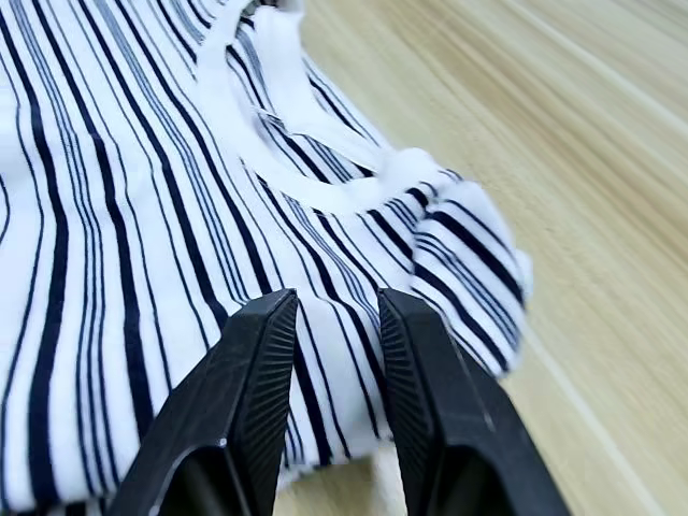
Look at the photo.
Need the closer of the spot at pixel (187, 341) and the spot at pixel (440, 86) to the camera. The spot at pixel (187, 341)
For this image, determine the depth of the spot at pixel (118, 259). About 11.3cm
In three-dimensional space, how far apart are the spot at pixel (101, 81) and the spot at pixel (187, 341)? About 16.0cm
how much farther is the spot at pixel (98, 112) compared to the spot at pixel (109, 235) About 3.5cm
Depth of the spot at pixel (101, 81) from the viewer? About 16.7cm
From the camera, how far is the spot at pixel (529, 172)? About 16.8cm
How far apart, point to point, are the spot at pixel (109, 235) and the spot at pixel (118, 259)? About 1.4cm
